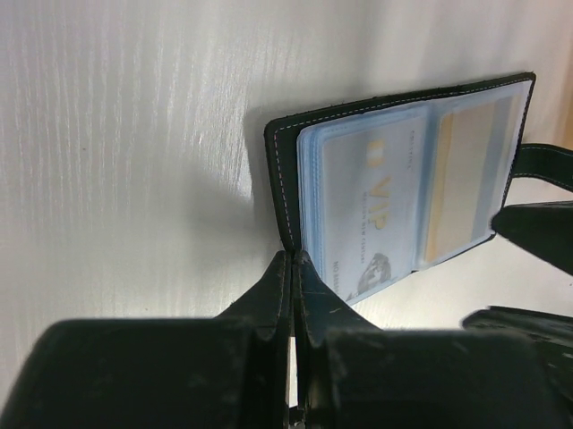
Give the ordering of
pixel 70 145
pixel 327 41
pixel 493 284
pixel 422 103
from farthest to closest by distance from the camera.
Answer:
pixel 493 284 → pixel 422 103 → pixel 327 41 → pixel 70 145

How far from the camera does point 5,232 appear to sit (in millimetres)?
107

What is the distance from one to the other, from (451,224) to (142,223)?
0.16m

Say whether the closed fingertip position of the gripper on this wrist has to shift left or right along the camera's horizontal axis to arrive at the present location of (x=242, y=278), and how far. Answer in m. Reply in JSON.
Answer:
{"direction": "left", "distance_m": 0.022}

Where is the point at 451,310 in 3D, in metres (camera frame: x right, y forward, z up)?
(0.115, 0.248, -0.068)

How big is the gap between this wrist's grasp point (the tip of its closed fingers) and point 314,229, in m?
0.02

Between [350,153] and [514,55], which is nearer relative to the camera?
[350,153]

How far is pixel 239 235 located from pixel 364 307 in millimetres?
97

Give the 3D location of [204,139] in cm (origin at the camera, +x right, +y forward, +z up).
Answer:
(-3.0, 12.3, 2.6)

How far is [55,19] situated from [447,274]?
0.761ft

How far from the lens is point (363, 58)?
0.14 m

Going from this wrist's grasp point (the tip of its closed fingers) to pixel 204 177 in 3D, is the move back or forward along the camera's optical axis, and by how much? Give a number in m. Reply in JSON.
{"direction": "back", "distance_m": 0.021}

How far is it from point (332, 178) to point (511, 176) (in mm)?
131

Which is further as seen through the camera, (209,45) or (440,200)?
(440,200)

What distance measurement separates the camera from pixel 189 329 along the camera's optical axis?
1.32 inches

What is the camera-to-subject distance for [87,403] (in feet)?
0.10

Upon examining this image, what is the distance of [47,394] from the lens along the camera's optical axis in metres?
0.03

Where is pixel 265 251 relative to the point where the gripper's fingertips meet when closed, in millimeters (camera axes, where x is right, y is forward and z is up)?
(-12, 4, 3)

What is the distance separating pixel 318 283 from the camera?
0.339 feet

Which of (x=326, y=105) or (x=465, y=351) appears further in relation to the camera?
(x=326, y=105)

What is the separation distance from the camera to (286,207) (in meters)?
0.14

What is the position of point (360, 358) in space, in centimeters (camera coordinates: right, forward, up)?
(0.6, 3.1, -1.3)

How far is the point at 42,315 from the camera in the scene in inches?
4.78

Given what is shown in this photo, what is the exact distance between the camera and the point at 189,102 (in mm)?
115

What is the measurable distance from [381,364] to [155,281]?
0.12 metres

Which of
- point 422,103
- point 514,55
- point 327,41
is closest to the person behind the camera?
point 327,41

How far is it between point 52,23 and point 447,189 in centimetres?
17.1
